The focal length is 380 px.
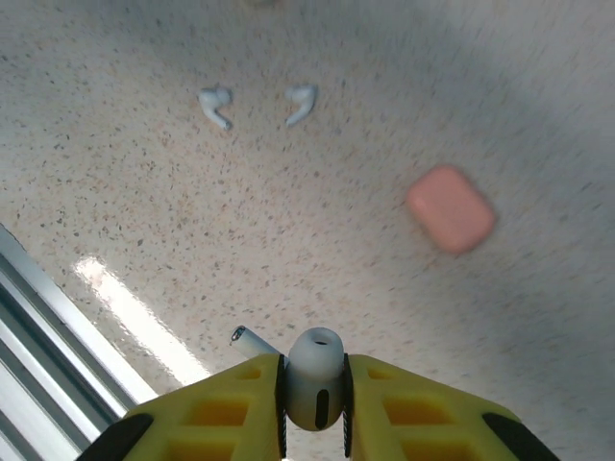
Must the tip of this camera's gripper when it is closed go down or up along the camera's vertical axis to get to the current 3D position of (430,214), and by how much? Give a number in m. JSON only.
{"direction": "up", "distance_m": 0.048}

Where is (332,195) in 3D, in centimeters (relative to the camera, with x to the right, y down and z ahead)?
(1.7, -2.8, 27.5)

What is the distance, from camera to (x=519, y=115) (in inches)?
11.12

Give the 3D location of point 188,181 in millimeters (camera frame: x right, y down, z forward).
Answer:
(-89, -39, 277)

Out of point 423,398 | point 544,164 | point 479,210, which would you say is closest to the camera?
point 423,398

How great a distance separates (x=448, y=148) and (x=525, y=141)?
58 millimetres

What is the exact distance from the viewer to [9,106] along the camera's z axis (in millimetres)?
287

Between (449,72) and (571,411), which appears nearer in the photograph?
(571,411)

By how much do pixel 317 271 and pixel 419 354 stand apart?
0.297 ft

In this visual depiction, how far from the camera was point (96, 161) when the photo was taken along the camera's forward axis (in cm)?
28.0

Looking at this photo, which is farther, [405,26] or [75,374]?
[405,26]

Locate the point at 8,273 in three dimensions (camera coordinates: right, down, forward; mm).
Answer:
(-218, 28, 270)

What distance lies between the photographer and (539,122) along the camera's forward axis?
0.281 metres

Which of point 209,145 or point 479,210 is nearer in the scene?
point 479,210

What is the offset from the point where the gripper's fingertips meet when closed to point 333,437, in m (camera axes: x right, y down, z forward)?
(0.015, 0.102, 0.157)

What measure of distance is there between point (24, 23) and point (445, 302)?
38.9 centimetres

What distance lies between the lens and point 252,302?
0.264m

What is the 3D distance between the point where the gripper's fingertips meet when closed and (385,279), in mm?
181

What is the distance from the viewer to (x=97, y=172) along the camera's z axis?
0.279 metres

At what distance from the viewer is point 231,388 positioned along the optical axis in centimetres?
7.1

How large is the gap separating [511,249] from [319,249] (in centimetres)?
13.8

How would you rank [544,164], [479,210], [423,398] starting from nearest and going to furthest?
[423,398], [479,210], [544,164]

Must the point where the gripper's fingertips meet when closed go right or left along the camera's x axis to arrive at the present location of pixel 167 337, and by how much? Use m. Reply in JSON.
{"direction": "left", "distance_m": 0.100}

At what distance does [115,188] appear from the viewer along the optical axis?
27.7 centimetres

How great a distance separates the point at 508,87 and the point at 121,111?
0.975 feet

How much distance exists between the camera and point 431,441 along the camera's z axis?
56 millimetres

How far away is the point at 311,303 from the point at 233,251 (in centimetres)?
6.6
